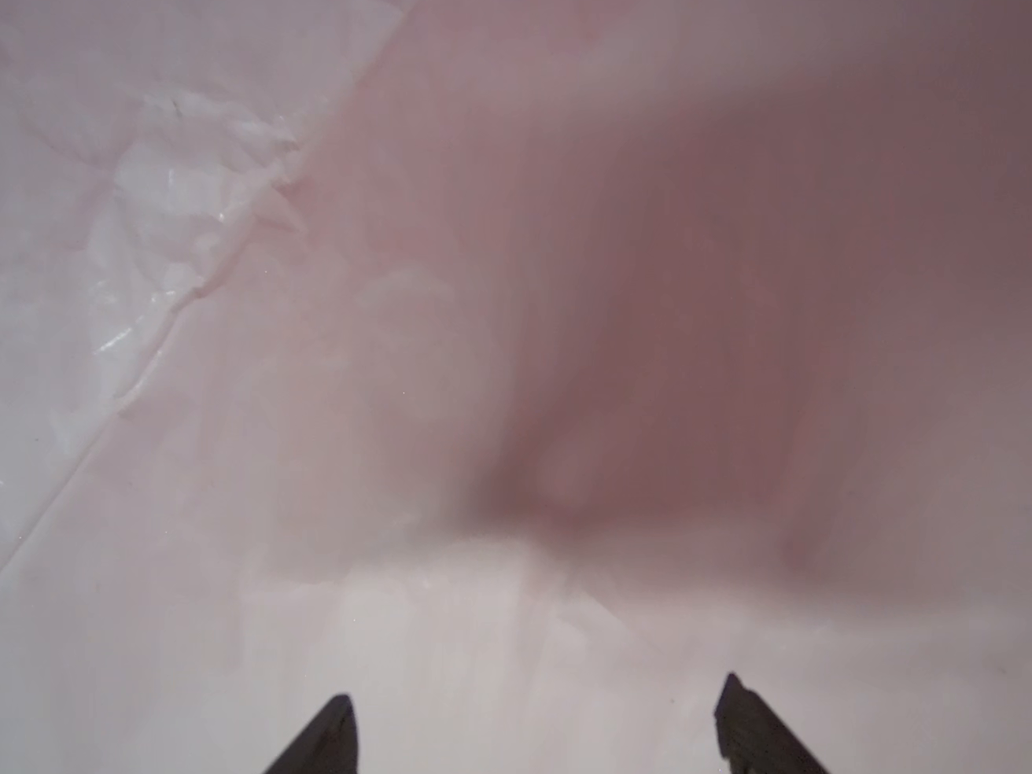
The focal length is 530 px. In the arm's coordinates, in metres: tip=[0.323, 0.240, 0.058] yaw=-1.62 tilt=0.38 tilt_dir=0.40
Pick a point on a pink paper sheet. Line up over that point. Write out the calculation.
Pink paper sheet: at (503, 348)
Spot straight below the gripper: (564, 603)
Gap right in the image: about -0.015 m
Gap up in the image: about 0.062 m
Image right, in the arm's axes = (cos(yaw), sin(yaw)) = (cos(-1.62), sin(-1.62)) = (-0.049, -0.999)
Image up, in the arm's axes = (-sin(yaw), cos(yaw)) = (0.999, -0.049)
Move = gap right * image right + gap up * image up = -0.015 * (-0.049, -0.999) + 0.062 * (0.999, -0.049) = (0.063, 0.012) m
Target = tip + move = (0.323, 0.240) + (0.063, 0.012) = (0.386, 0.252) m
Distance to move = sqrt(0.063^2 + 0.012^2) = 0.064 m
Lined up before the move (within 0.02 m)? 0.064 >= 0.02, so no
